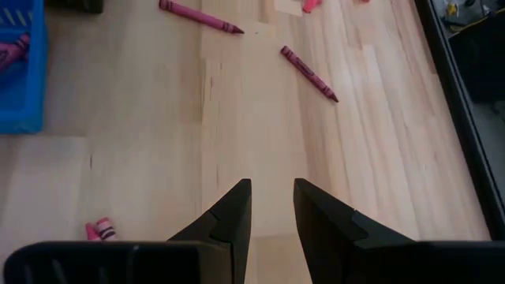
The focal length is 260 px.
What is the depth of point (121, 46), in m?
0.235
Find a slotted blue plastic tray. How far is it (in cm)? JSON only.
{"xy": [21, 12], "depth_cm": 19.5}
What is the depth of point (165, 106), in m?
0.232
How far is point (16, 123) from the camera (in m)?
0.150
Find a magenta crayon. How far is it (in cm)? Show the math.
Location: (286, 51)
Edge pixels: (282, 48), (338, 102)
Size in the image = sqrt((338 - 282)**2 + (102 - 48)**2) = 78 px
Actual size ~ 9.3 cm
Distance from the camera = focal length * actual size / size in the image = 260 * 9.3 / 78 = 31.0 cm
